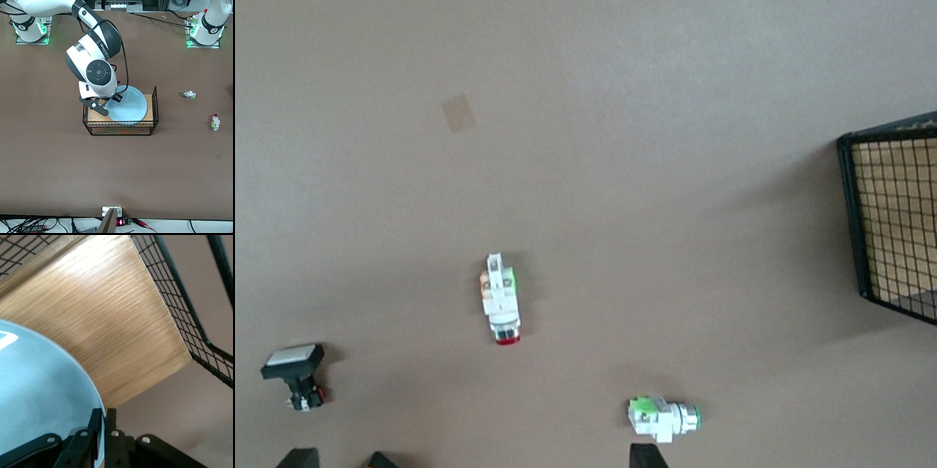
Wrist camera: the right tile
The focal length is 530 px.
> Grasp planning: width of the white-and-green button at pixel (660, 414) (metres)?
~0.040 metres
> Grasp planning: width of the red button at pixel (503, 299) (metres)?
~0.033 metres
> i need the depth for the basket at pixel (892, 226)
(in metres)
~0.448 metres
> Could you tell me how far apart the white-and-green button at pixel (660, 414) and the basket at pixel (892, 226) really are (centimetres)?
~26.0 centimetres
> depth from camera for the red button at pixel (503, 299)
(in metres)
~0.469 metres
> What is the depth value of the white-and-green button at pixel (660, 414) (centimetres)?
~49.0 centimetres
